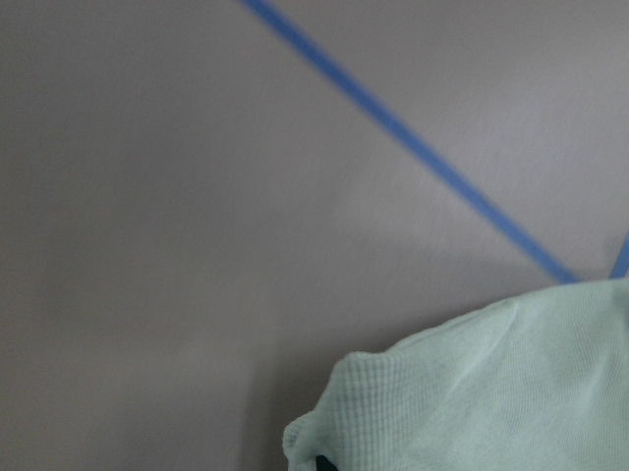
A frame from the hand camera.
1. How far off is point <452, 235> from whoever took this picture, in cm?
23.8
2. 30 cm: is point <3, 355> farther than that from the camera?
Nope
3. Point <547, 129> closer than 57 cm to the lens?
Yep
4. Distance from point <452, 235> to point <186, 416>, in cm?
15.4
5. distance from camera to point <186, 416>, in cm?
19.4
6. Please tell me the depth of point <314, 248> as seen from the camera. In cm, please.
21.9
